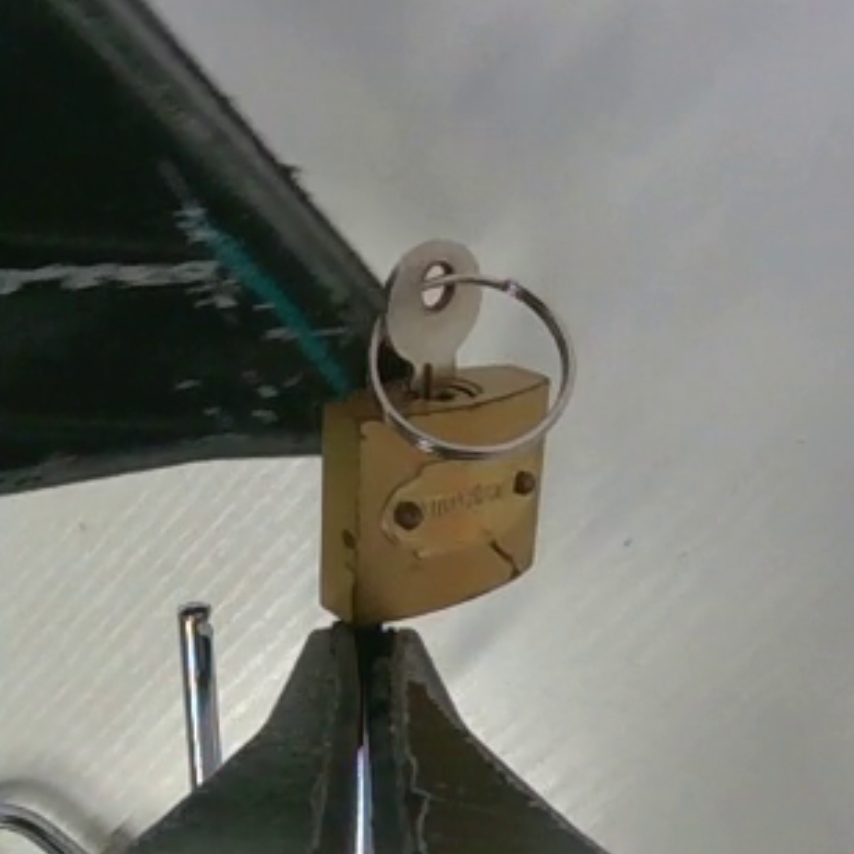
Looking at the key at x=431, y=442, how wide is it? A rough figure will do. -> 26 millimetres
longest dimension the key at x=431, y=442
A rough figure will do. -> 41 millimetres
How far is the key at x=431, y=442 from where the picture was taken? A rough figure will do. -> 135 millimetres
